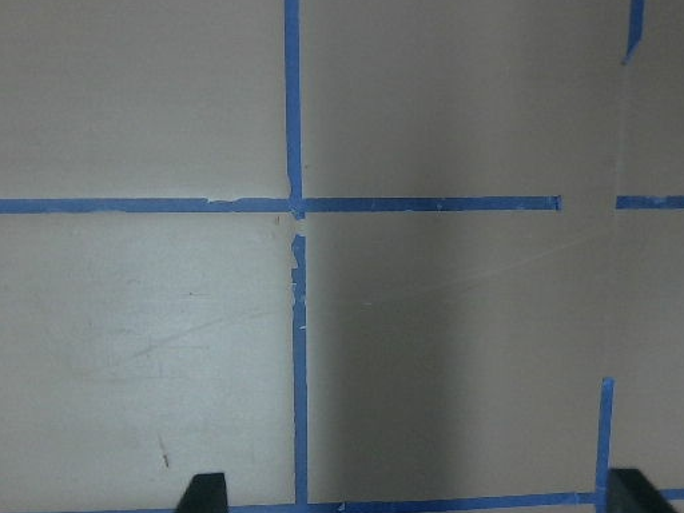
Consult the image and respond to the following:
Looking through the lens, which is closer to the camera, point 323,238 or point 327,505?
point 323,238

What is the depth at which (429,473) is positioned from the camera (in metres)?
0.48

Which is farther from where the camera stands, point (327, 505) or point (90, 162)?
point (327, 505)

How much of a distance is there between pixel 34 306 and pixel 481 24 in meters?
0.38

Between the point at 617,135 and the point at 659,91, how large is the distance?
0.04 metres

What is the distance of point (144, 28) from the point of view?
425 millimetres

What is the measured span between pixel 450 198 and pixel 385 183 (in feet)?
0.16

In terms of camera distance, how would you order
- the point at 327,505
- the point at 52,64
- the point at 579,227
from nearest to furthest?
the point at 52,64
the point at 579,227
the point at 327,505

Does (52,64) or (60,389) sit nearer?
(52,64)

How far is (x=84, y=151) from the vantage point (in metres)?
0.44

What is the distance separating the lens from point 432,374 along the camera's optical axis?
471mm

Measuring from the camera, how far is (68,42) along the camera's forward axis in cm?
42.5

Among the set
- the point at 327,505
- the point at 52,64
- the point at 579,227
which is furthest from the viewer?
the point at 327,505

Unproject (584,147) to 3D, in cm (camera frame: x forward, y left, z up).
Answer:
(44.7, -17.7, 8.0)

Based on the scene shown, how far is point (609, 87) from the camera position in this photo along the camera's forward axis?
17.35 inches

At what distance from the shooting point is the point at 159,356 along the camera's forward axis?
1.516 feet

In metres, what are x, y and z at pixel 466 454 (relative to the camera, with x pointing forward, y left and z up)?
(0.482, -0.098, -0.156)

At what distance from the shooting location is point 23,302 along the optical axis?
1.485 feet

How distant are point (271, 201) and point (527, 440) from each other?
271 millimetres

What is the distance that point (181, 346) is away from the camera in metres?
0.46

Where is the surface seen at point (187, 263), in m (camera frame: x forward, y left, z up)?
(0.452, 0.111, -0.005)

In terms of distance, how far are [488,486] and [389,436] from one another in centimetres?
9.1

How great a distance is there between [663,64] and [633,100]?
3.3 centimetres
